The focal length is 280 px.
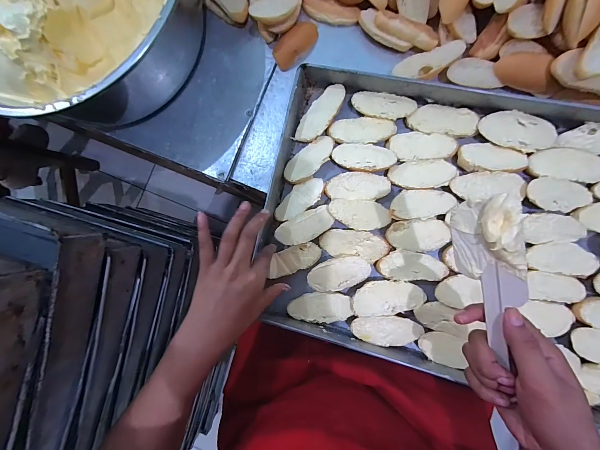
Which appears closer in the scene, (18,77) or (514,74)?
(18,77)

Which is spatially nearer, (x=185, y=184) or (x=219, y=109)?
(x=219, y=109)

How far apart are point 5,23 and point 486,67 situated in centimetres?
58.4

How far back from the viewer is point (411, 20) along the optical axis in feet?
1.322

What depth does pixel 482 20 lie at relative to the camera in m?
0.393

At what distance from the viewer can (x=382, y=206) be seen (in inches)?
15.85

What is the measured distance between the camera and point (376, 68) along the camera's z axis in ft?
1.438

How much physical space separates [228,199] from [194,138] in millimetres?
614

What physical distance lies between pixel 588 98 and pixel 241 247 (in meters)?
0.481

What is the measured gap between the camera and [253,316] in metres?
0.332

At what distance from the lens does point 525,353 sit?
0.220 meters

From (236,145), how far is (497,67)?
392 mm

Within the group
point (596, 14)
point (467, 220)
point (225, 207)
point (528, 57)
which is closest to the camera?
point (467, 220)

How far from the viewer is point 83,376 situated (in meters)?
0.345

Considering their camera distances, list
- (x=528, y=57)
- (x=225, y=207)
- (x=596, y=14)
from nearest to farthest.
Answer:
1. (x=596, y=14)
2. (x=528, y=57)
3. (x=225, y=207)

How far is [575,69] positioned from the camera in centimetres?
33.3

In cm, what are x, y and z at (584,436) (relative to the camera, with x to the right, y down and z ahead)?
(20.9, 15.5, 20.5)

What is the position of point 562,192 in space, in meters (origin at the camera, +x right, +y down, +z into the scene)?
(0.340, -0.042, 0.362)

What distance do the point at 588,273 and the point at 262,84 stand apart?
529mm

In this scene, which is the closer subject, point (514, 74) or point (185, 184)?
point (514, 74)

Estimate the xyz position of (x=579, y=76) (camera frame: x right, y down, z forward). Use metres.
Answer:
(0.332, -0.176, 0.331)

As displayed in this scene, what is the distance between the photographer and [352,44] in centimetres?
44.4

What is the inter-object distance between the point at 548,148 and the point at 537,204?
7.8cm
